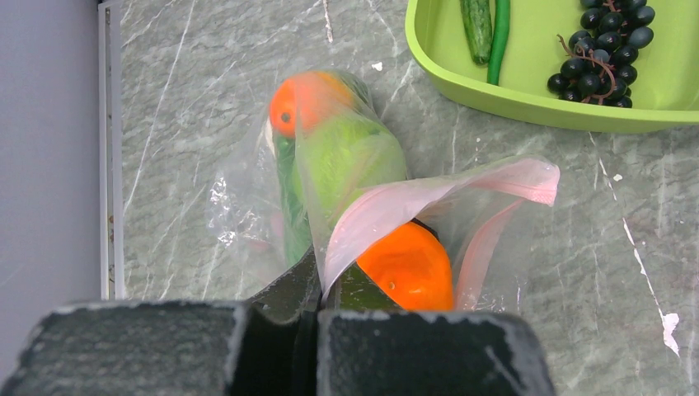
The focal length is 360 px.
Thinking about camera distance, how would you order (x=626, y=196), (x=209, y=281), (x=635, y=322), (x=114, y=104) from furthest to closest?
(x=114, y=104), (x=209, y=281), (x=626, y=196), (x=635, y=322)

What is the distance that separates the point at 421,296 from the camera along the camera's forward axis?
8.07 inches

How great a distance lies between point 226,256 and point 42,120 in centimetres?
27.6

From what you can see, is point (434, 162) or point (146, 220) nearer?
point (434, 162)

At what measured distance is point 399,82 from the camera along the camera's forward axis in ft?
1.260

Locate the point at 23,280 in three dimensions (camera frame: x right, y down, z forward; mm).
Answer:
(-323, 79, 350)

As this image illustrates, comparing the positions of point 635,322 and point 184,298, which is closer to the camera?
point 635,322

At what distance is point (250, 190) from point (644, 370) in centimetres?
38.9

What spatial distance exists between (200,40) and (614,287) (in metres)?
0.520

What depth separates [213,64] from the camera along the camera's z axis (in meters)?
0.434

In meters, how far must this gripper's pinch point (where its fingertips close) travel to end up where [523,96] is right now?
0.214

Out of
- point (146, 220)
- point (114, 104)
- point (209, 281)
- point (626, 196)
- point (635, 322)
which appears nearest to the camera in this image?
point (635, 322)

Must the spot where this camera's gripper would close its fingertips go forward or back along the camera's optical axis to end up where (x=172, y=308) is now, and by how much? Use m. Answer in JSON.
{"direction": "back", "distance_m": 0.115}

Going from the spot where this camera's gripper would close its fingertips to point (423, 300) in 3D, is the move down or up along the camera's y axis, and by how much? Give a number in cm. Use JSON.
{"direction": "down", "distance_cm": 4.0}

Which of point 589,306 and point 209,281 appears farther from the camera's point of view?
point 209,281

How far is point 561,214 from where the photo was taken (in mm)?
325

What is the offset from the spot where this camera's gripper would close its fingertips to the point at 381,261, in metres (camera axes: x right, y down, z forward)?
(0.025, 0.018, 0.056)

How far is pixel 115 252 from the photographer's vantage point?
0.412 m

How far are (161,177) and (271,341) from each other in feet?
1.395

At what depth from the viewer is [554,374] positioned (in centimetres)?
29.8

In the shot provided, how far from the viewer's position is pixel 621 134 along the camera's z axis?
1.085 feet

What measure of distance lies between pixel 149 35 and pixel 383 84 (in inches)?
12.76

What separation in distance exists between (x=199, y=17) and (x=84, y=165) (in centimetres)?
24.0

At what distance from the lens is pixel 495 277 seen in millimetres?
323

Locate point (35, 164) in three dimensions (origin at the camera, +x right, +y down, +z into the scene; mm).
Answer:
(-346, -40, 389)

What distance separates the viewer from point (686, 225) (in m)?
0.304

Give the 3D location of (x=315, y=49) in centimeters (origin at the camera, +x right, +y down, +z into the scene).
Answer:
(-3.9, -17.5, 41.3)
